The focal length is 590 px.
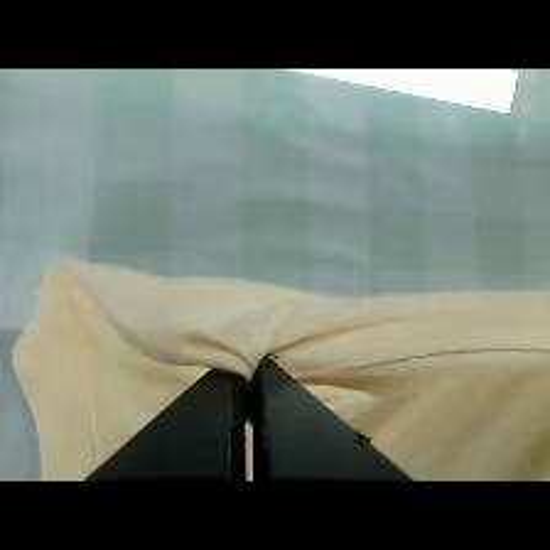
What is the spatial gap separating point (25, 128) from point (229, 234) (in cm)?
11.0

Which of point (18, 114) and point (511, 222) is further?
point (511, 222)

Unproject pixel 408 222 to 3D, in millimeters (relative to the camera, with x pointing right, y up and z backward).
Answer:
(90, 37, -350)

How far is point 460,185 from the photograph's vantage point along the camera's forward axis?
369 millimetres

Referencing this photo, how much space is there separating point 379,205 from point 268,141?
0.07m

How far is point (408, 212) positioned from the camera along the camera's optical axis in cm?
35.1

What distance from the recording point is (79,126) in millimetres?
289

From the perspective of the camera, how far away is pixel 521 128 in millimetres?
398

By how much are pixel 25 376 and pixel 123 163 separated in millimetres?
113

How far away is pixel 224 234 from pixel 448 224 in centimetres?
14.4

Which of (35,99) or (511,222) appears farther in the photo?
(511,222)

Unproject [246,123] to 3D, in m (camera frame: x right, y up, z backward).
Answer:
(-0.005, 0.088, -0.322)

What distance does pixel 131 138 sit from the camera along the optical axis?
29.7 centimetres

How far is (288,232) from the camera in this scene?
0.32m

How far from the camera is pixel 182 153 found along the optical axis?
30.6 centimetres

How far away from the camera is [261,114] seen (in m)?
0.33

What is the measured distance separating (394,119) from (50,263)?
22.0 cm

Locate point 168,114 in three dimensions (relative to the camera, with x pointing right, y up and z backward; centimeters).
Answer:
(-4.6, 8.9, -30.7)

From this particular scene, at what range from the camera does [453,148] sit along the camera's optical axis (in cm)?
37.2
